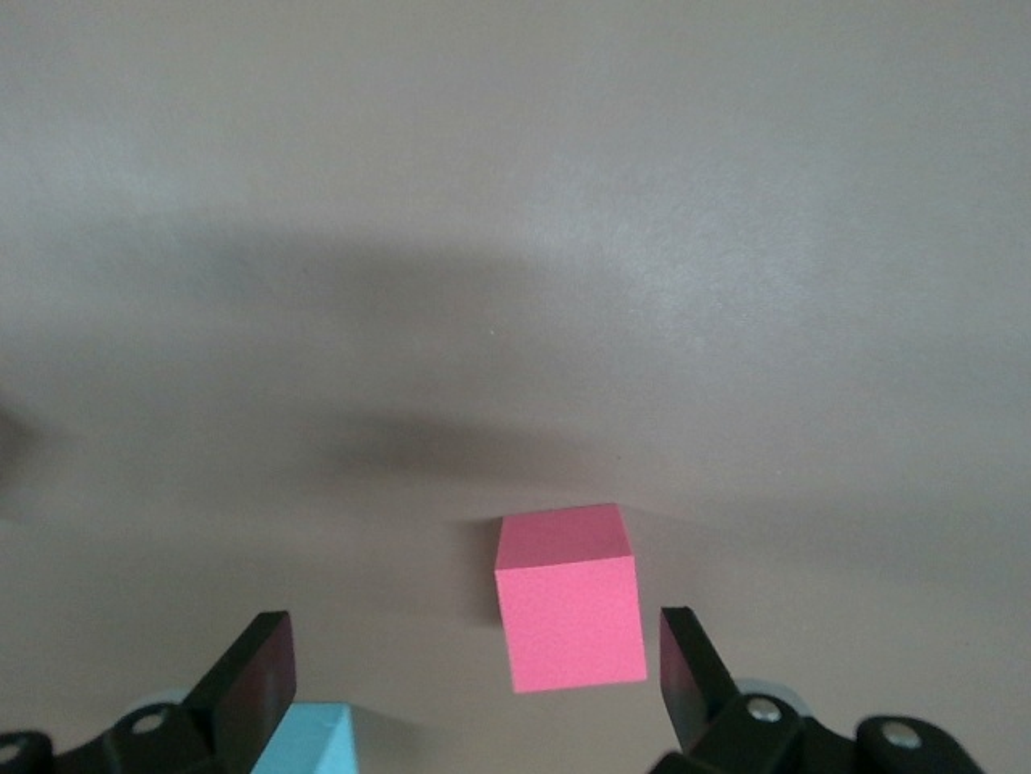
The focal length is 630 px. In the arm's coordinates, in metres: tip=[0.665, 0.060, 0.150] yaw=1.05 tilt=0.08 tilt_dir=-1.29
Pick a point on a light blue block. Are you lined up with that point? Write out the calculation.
Light blue block: pixel (306, 740)
Where the gripper would land: (512, 454)
Error right in the picture: about -0.107 m
Error up in the picture: about -0.145 m
Picture right, in the arm's axes = (cos(yaw), sin(yaw)) = (cos(1.05), sin(1.05)) = (0.498, 0.867)
Picture up, in the arm's axes = (-sin(yaw), cos(yaw)) = (-0.867, 0.498)
Move = error right * picture right + error up * picture up = -0.107 * (0.498, 0.867) + (-0.145) * (-0.867, 0.498) = (0.072, -0.165) m
Goal = tip + move = (0.665, 0.060) + (0.072, -0.165) = (0.737, -0.105) m
Distance to move = sqrt(0.072^2 + (-0.165)^2) = 0.180 m
Lined up (within 0.02 m)? 0.180 >= 0.02, so no
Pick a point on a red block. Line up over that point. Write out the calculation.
Red block: pixel (566, 600)
Where the gripper would land: (512, 454)
Error right in the picture: about 0.025 m
Error up in the picture: about -0.044 m
Picture right, in the arm's axes = (cos(yaw), sin(yaw)) = (cos(1.05), sin(1.05)) = (0.498, 0.867)
Picture up, in the arm's axes = (-sin(yaw), cos(yaw)) = (-0.867, 0.498)
Move = error right * picture right + error up * picture up = 0.025 * (0.498, 0.867) + (-0.044) * (-0.867, 0.498) = (0.051, 0.000) m
Goal = tip + move = (0.665, 0.060) + (0.051, 0.000) = (0.716, 0.060) m
Distance to move = sqrt(0.051^2 + 0.000^2) = 0.051 m
Lined up already (within 0.02 m)? 0.051 >= 0.02, so no
